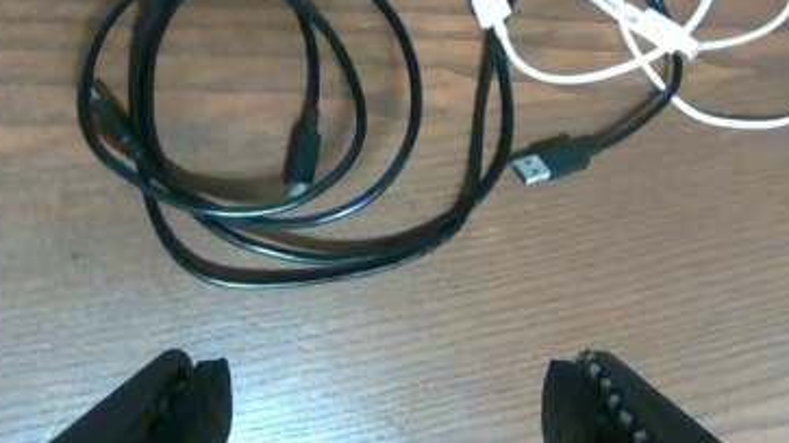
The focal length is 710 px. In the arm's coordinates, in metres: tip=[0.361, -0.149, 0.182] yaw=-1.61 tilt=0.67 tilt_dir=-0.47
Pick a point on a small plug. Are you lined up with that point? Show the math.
Small plug: pixel (305, 142)
Where the gripper would land if lowered straight down: (233, 298)
Error right in the image: about 0.025 m
Error up in the image: about 0.061 m
Image right, in the arm's axes = (cos(yaw), sin(yaw)) = (cos(-1.61), sin(-1.61)) = (-0.039, -0.999)
Image up, in the arm's axes = (-sin(yaw), cos(yaw)) = (0.999, -0.039)
Move = error right * image right + error up * image up = 0.025 * (-0.039, -0.999) + 0.061 * (0.999, -0.039) = (0.060, -0.027) m
Target = tip + move = (0.361, -0.149) + (0.060, -0.027) = (0.421, -0.176) m
Length of the move = sqrt(0.060^2 + (-0.027)^2) = 0.066 m
Lined up (within 0.02 m)? 0.066 >= 0.02, so no
